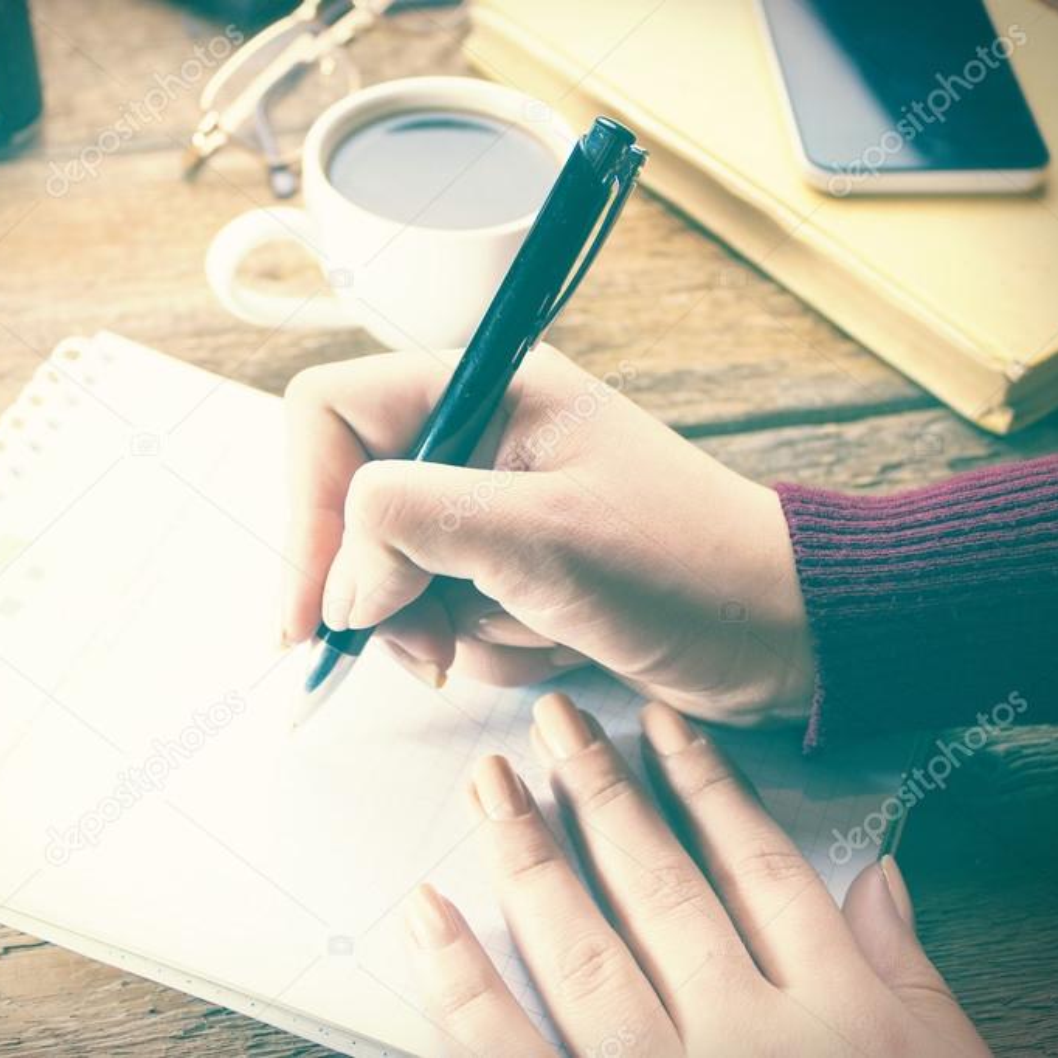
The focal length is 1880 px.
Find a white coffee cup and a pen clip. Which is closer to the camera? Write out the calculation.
White coffee cup: pixel (380, 245), depth ≈ 43.1 cm
Pen clip: pixel (602, 233), depth ≈ 38.6 cm
Depths: 38.6 < 43.1
Answer: pen clip
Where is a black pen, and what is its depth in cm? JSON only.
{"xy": [508, 337], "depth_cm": 37.9}
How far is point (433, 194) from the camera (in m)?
0.445
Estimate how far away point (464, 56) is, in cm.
54.3
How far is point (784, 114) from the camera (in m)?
0.479
